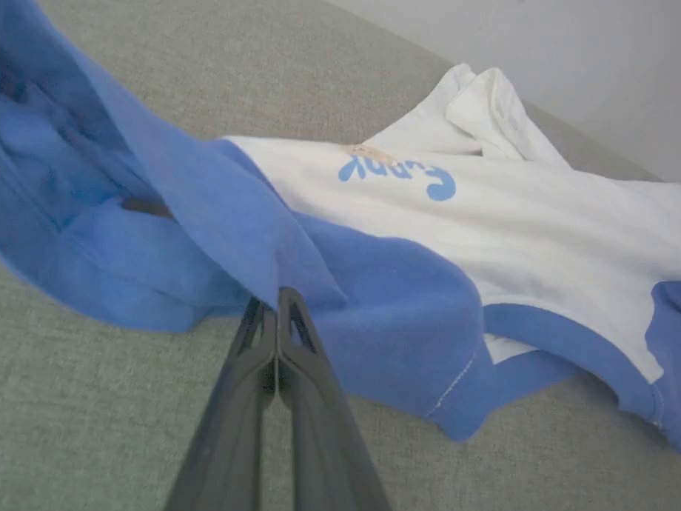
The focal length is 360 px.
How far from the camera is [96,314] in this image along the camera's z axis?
0.121 meters

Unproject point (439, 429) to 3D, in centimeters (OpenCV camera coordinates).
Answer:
(4.3, 7.8, 17.1)

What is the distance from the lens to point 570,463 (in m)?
0.198

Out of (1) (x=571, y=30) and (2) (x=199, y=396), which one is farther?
(1) (x=571, y=30)

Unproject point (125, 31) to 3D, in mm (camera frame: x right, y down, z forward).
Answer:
(-126, -133, 194)

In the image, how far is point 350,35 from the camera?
304 mm

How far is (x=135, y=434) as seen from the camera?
117 mm

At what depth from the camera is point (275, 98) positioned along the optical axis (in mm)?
221

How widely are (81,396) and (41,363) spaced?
18 mm

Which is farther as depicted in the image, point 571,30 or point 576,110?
point 576,110

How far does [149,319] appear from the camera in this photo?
0.414ft

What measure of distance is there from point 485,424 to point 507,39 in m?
0.488

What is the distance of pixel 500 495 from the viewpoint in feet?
0.567

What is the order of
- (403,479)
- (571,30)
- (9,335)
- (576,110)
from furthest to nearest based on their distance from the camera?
(576,110) > (571,30) > (403,479) > (9,335)

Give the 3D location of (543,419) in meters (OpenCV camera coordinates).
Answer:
(0.103, 0.084, 0.202)

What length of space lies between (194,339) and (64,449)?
2.11 inches

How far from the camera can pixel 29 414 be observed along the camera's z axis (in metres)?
0.105

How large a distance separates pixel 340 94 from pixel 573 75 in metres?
0.439

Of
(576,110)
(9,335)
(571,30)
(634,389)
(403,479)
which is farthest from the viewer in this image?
(576,110)

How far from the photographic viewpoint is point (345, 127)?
23.5cm

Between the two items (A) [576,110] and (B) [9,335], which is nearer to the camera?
(B) [9,335]

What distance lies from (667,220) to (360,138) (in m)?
0.224
